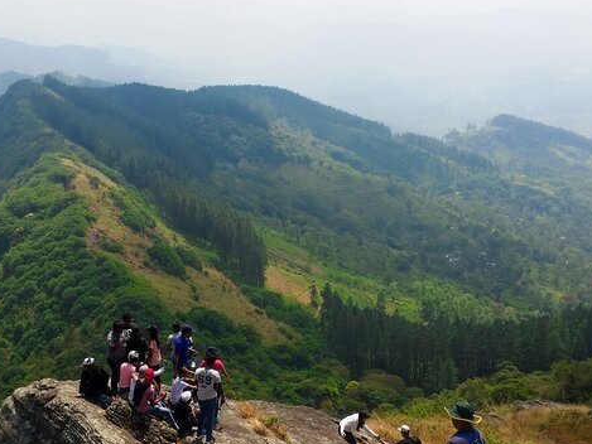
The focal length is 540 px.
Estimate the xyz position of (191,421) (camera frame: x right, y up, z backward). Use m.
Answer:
(-3.78, -7.25, -19.02)

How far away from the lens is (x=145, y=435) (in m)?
17.9

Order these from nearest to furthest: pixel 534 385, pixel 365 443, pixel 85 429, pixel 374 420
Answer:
pixel 85 429 < pixel 365 443 < pixel 374 420 < pixel 534 385

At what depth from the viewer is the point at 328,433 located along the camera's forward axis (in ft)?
82.4

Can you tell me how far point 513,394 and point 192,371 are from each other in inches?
2262

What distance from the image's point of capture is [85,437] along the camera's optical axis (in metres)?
17.4

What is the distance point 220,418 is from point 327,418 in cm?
894

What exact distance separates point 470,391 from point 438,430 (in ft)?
159

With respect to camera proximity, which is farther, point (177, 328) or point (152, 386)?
point (177, 328)

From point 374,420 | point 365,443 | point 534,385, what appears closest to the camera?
point 365,443

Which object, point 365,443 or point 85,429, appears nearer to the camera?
point 85,429

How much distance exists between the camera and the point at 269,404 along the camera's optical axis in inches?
1092

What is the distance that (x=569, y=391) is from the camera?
6467cm

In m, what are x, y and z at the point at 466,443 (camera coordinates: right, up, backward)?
(3.25, -4.25, -10.06)

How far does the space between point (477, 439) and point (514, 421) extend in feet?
122

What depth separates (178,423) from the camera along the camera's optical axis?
61.4ft

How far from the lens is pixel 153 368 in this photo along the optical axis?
20.4 metres

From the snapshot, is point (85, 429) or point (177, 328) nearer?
point (85, 429)

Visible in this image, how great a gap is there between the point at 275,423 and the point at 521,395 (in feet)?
177

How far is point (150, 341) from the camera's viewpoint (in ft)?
71.1

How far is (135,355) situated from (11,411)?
221 inches

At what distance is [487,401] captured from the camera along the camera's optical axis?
199ft

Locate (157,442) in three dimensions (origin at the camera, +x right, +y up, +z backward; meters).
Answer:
(-4.69, -7.48, -17.81)
